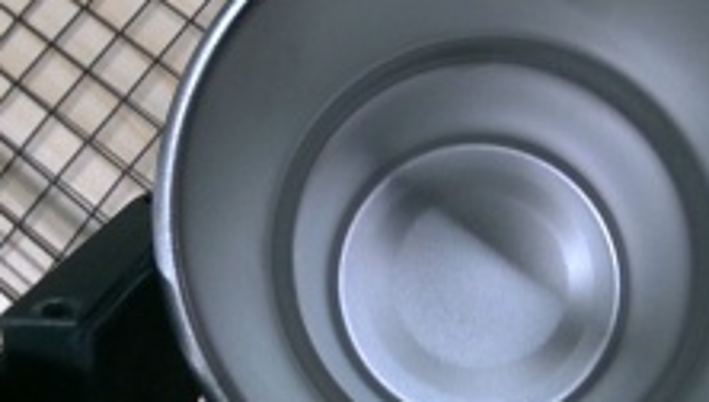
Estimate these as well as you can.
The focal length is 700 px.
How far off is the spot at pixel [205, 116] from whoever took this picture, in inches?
approximately 2.7 in
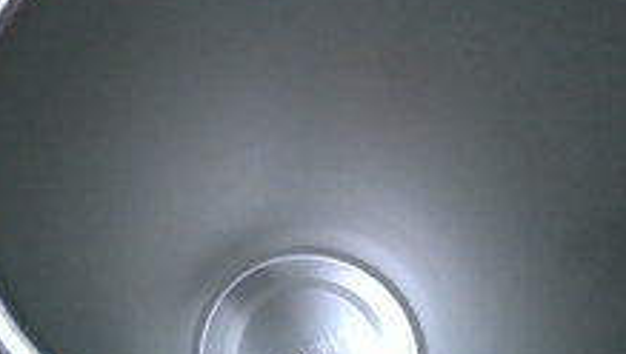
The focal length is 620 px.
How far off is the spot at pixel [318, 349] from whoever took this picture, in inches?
approximately 5.1 in
